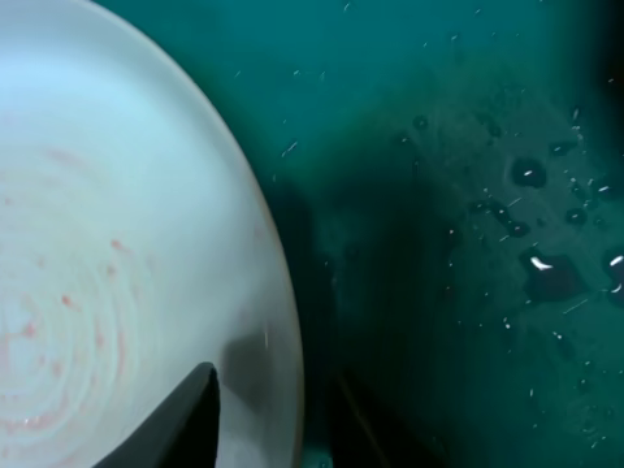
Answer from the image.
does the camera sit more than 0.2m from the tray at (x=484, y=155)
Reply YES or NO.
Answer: NO
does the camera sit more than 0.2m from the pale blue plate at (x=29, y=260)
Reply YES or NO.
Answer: NO
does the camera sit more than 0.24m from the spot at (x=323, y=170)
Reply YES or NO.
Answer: NO
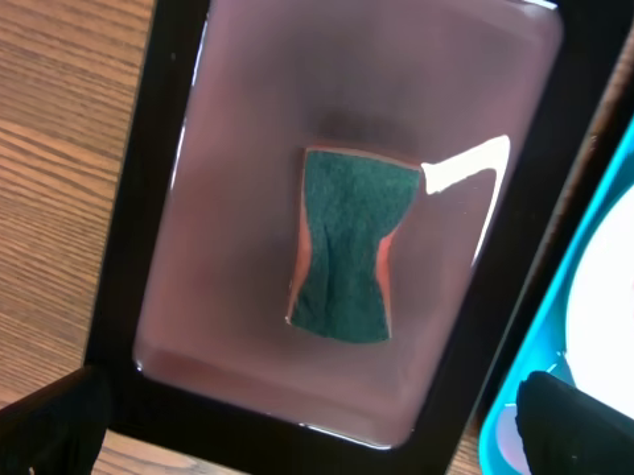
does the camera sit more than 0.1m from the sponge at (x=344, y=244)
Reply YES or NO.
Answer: YES
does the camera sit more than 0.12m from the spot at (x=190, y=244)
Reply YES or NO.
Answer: YES
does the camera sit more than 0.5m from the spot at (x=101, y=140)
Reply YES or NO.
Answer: NO
